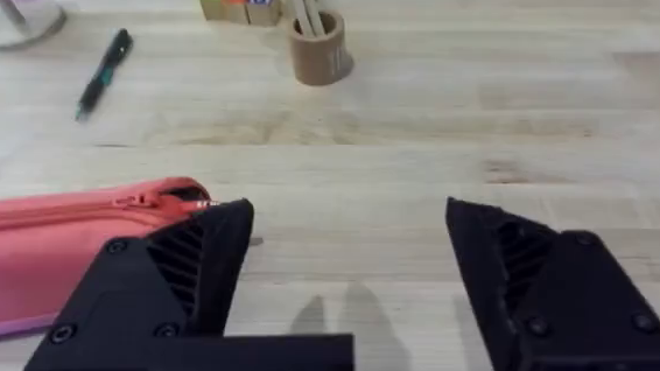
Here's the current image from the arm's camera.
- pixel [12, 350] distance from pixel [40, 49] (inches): 14.4
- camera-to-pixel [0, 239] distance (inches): 10.5
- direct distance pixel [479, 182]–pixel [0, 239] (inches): 13.8
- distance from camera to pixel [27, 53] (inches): 20.2
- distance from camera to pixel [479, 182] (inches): 14.7
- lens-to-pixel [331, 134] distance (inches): 16.3
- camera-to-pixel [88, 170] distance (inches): 15.9
